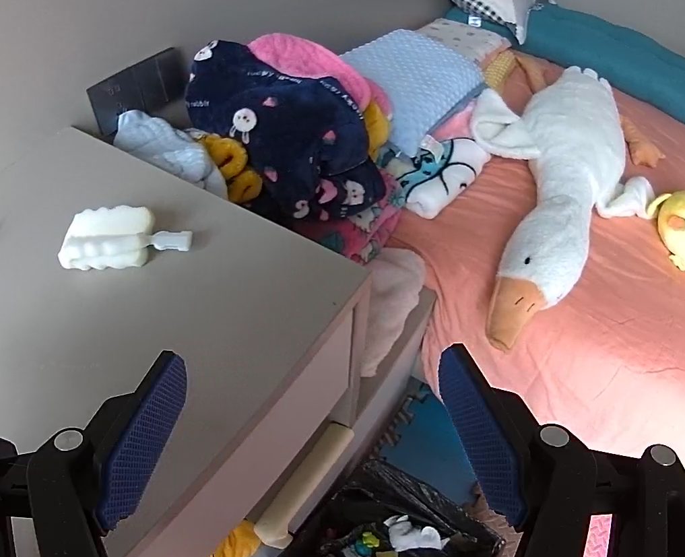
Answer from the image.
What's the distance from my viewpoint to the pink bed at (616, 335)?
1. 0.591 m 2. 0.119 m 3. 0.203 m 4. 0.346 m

1

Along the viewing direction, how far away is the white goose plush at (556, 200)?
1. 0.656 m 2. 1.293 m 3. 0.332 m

1

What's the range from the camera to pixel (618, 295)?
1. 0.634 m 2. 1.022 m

1

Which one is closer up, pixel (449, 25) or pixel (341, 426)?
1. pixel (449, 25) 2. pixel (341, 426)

2

